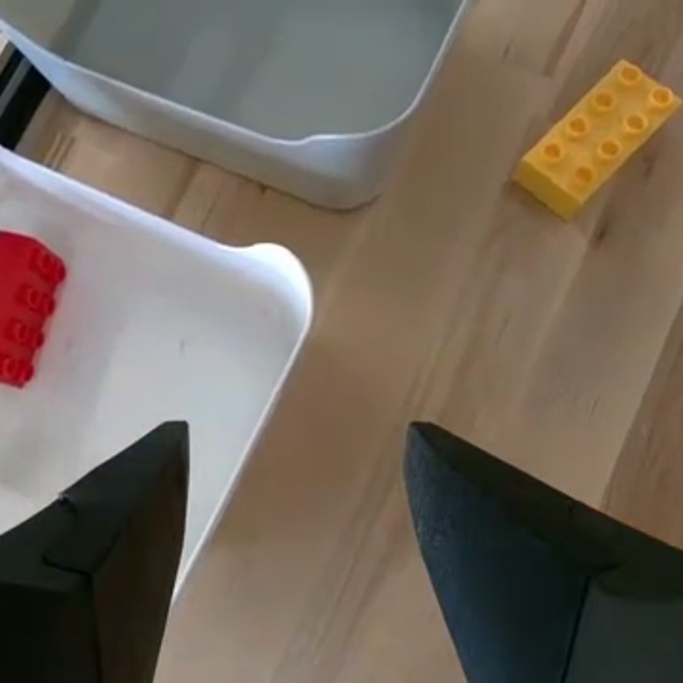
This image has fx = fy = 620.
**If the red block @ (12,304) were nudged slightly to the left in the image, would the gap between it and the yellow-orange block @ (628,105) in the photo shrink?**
no

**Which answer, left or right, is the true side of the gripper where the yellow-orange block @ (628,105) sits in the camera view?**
right

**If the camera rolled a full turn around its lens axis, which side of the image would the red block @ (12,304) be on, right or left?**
left

